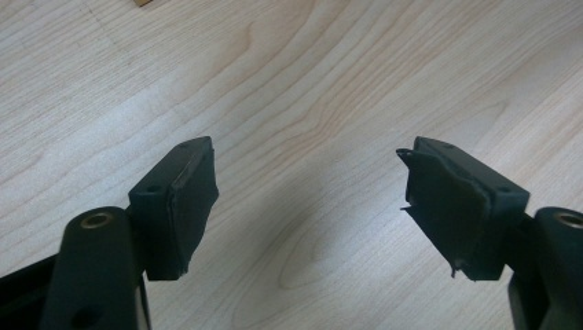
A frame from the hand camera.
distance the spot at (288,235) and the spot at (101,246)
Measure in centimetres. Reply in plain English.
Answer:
A string stretched from the spot at (288,235) to the spot at (101,246) would measure 10.2 centimetres.
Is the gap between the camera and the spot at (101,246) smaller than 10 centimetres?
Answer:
Yes.
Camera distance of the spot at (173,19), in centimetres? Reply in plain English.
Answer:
The z-distance from the camera to the spot at (173,19) is 17.5 centimetres.
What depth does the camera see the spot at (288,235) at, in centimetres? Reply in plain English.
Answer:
The spot at (288,235) is at a depth of 15.6 centimetres.
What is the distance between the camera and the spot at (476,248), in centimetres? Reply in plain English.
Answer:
The spot at (476,248) has a depth from the camera of 7.5 centimetres.
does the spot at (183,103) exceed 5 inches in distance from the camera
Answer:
Yes.
